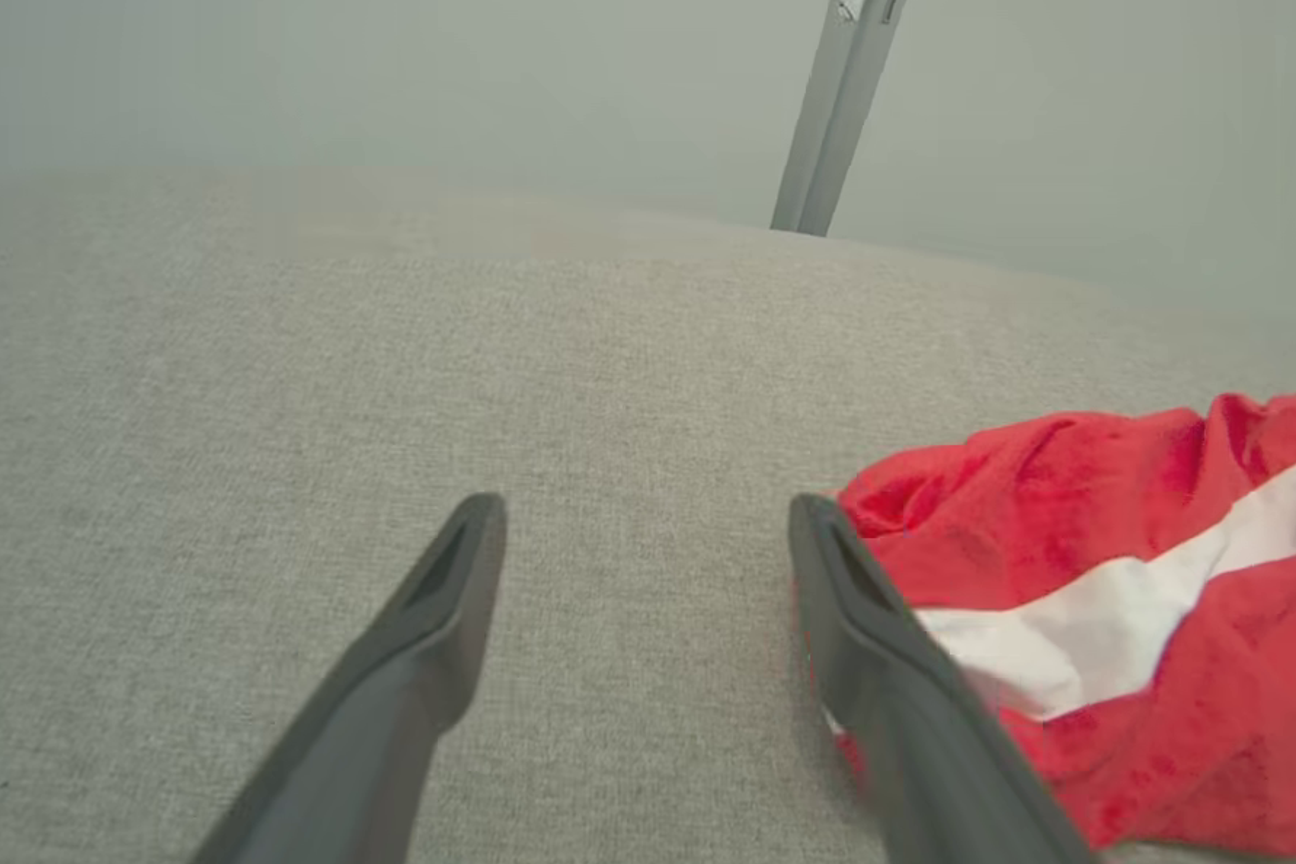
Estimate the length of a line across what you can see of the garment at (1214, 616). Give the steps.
Actual span ~ 13.0 cm
Edges: (1190, 410), (1242, 850)
Span in the image = sqrt((1242 - 1190)**2 + (850 - 410)**2) = 443 px
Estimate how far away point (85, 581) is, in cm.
18.5
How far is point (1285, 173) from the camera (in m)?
0.719
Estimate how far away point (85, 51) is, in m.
0.656
